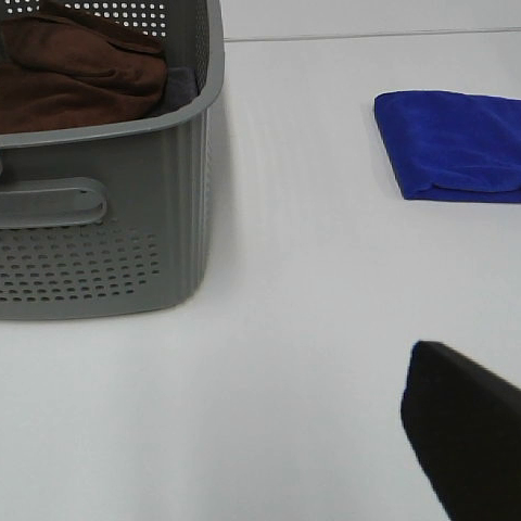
Tell me the horizontal and vertical moves to align the end effector with the brown towel at [77, 71].
4.0 inches left, then 1.5 inches up
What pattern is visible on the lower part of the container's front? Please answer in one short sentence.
It has rows of small holes.
How much does the wrist need to advance for the fingertips to be even with the brown towel at [77, 71]?
around 16.5 inches
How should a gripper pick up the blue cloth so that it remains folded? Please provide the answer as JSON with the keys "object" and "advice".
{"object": "blue cloth", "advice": "Grasp all of the folded layers together, lift slowly, and keep the cloth level so that it does not unfold."}
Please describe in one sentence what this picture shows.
The picture shows a white surface with a grey plastic basket holding brown and dark cloths on the left, a folded blue cloth at the upper right, and a black object, probably part of the gripper, at the lower right.
